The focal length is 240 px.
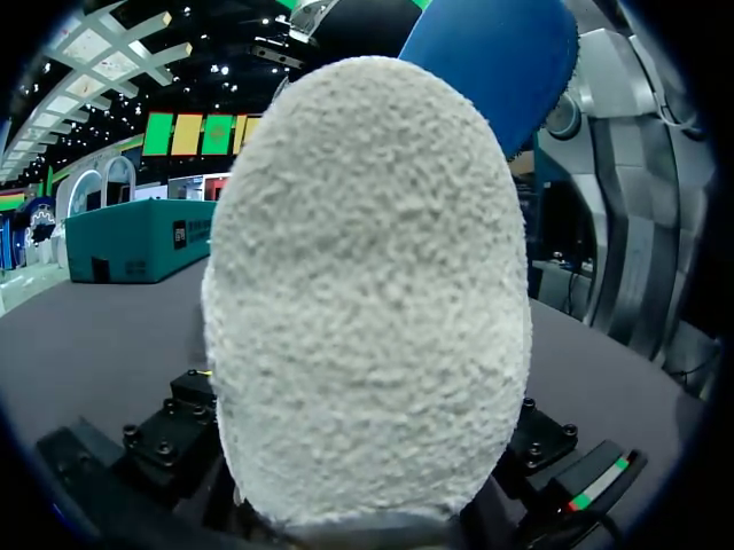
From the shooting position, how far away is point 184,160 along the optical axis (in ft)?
12.809

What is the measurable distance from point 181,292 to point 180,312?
76 mm

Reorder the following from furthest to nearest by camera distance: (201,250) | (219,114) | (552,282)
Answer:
(219,114)
(552,282)
(201,250)

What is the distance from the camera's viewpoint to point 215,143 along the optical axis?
402.8 centimetres

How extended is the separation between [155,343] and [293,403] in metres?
0.210

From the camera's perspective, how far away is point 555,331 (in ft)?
0.701

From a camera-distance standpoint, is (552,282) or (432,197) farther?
(552,282)

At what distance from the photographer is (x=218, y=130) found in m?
3.947

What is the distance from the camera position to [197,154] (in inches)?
156.14

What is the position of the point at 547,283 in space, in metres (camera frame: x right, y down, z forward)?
(0.903, 0.045, 0.907)

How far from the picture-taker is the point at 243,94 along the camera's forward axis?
3.787 m

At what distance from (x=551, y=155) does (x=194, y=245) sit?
89.2 cm

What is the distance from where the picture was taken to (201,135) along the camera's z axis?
3840mm

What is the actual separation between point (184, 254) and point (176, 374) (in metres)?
0.373

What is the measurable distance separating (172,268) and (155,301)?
15.2cm

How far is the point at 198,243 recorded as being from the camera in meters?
0.475

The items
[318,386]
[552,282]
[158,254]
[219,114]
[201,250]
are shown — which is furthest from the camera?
[219,114]

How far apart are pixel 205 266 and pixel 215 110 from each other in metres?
5.669

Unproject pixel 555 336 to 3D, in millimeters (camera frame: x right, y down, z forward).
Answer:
(225, 71, 203)

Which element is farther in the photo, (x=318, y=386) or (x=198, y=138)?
(x=198, y=138)

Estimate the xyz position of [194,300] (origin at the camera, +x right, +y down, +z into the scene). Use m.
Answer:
(-0.210, 0.034, 0.258)

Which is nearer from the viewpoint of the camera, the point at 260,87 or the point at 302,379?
the point at 302,379

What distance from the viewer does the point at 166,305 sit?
0.756 feet
